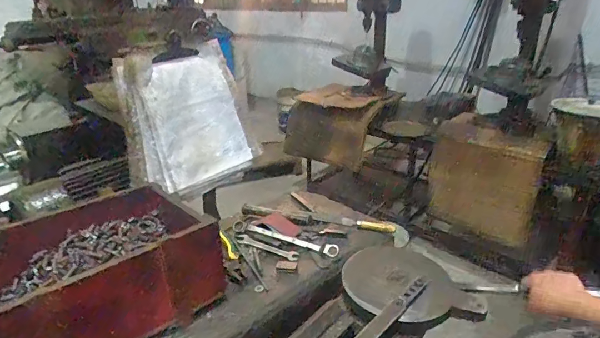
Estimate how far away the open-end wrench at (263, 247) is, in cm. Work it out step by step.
Edges: (235, 236), (298, 257)
True span parallel to the image plane ≈ 14.2 cm
Span in the image = √((298 − 235)² + (257 − 236)²) = 66 px
Focal length ≈ 400 px
Depth = focal length × true span / span in the image = 400 × 14.2 / 66 = 86.1 cm
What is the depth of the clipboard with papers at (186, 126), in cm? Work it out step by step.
Edges: (152, 49), (178, 192)
True span parallel to the image plane ≈ 33.8 cm
Span in the image = √((178 − 152)² + (192 − 49)²) = 145 px
Depth = focal length × true span / span in the image = 400 × 33.8 / 145 = 93.2 cm
